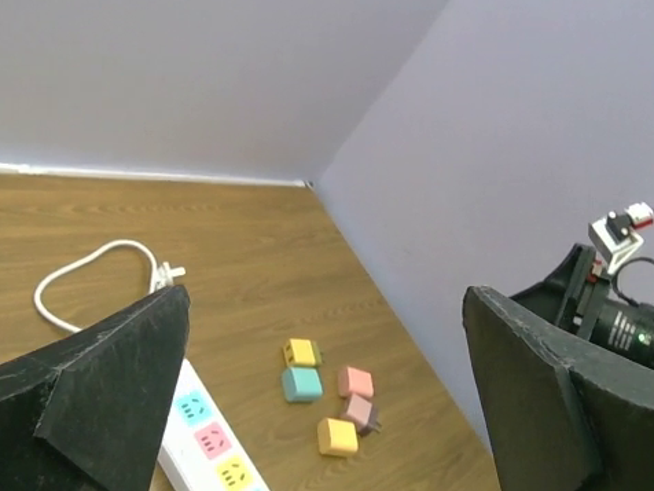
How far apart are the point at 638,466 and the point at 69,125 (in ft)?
2.553

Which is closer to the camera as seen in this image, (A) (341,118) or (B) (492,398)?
(B) (492,398)

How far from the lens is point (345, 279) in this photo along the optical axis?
96.5 centimetres

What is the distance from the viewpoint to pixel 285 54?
822mm

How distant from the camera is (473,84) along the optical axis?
903mm

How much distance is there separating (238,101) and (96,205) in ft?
0.869

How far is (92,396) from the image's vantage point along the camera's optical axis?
0.098 m

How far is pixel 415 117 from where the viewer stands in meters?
0.981

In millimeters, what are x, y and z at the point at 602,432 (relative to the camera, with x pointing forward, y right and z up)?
(73, 38, -26)

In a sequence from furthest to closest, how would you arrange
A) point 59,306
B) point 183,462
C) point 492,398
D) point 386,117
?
point 386,117 > point 59,306 > point 183,462 > point 492,398

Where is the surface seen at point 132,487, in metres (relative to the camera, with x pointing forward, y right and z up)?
(0.115, -0.041, -0.051)

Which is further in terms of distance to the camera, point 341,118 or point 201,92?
point 341,118

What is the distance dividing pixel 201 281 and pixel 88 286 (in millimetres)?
155

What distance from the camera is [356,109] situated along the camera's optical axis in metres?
1.026

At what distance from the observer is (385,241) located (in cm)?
103.8

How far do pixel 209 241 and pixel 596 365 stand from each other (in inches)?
30.64

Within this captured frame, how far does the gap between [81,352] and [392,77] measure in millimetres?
979

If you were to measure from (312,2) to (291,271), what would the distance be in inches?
16.37

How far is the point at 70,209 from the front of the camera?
0.722 meters

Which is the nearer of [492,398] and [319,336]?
[492,398]

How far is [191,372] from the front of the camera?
24.51 inches

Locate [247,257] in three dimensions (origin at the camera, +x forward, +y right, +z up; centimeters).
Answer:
(85.8, -12.4, -1.9)

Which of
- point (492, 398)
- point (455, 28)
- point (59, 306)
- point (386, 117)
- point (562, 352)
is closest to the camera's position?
point (562, 352)
